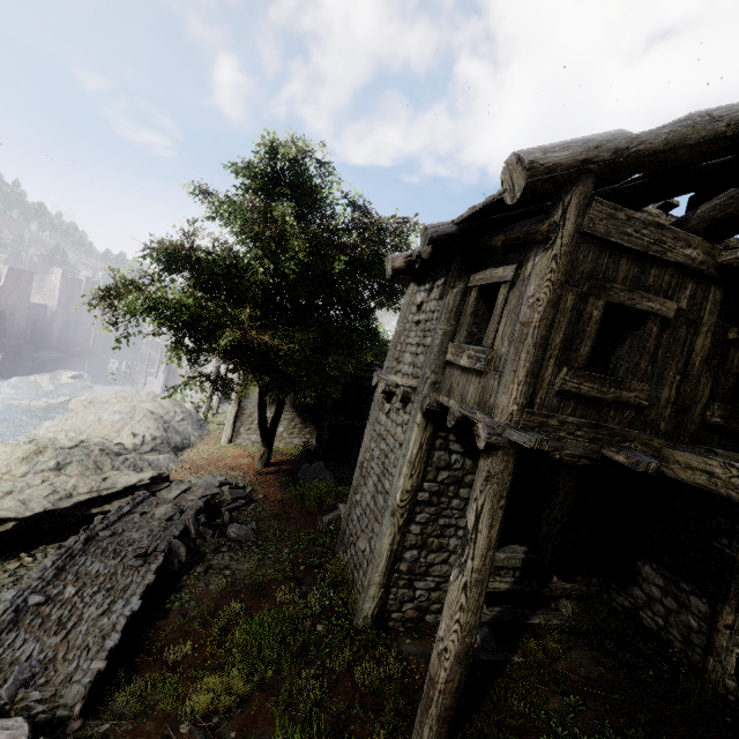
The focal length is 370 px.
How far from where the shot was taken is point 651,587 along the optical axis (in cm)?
691

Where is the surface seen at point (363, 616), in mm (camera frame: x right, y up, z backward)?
(-116, -4506, -6754)

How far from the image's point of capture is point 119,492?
37.7 feet

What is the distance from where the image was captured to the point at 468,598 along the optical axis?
448cm

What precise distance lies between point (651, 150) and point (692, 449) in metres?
3.83

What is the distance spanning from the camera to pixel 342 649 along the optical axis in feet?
20.6

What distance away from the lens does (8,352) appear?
4856cm

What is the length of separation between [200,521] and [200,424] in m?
15.4

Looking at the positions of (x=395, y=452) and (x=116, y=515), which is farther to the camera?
(x=116, y=515)

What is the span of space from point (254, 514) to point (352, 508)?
4545 millimetres

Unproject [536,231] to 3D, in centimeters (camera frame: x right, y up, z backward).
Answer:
(214, 177, -473)

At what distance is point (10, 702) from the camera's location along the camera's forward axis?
16.2ft

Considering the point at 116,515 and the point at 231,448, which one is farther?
the point at 231,448

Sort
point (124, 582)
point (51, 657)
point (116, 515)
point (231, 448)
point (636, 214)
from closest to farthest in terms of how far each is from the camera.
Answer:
point (636, 214)
point (51, 657)
point (124, 582)
point (116, 515)
point (231, 448)

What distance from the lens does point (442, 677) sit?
4.51m

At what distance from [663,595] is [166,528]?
35.5 ft

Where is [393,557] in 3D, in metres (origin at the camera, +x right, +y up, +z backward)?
(0.43, -3.37, -6.64)

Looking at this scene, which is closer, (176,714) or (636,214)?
(636,214)

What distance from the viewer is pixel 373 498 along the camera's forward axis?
26.0ft

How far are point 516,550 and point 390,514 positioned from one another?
2.96m

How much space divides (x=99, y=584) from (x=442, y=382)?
298 inches

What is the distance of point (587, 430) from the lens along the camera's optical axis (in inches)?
188

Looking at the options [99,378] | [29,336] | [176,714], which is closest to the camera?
[176,714]
